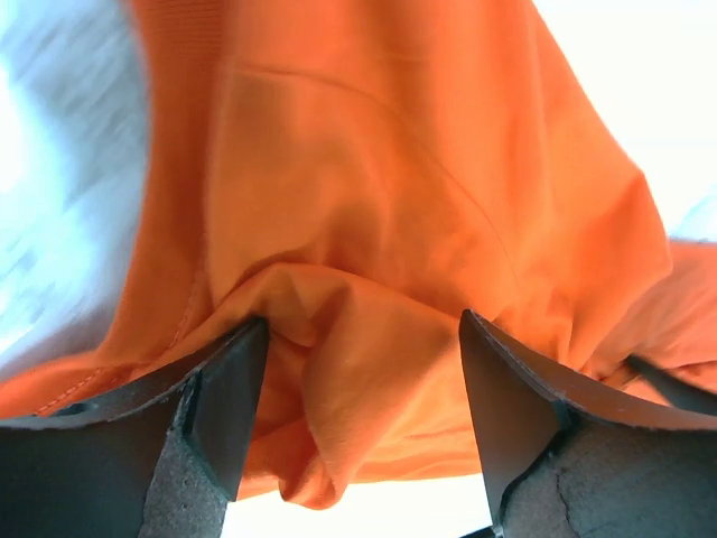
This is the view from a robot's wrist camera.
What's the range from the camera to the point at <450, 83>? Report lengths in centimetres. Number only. 12.0
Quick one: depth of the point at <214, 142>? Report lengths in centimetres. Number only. 10.7
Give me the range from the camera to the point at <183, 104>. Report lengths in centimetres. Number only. 10.1
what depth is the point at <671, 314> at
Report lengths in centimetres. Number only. 27.7
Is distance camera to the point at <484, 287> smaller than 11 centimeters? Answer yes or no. No.
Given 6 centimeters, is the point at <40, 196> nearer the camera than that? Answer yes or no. No.
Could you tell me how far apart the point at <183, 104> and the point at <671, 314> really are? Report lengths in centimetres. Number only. 30.3
